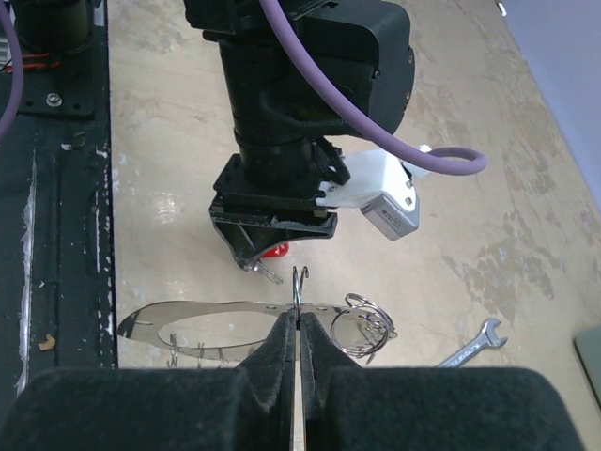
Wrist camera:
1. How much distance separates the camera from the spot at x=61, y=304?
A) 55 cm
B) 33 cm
B) 33 cm
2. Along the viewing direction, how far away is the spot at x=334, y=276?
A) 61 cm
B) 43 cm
B) 43 cm
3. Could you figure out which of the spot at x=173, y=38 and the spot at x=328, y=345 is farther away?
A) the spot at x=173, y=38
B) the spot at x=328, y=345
A) the spot at x=173, y=38
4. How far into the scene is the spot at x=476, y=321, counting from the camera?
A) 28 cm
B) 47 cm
B) 47 cm
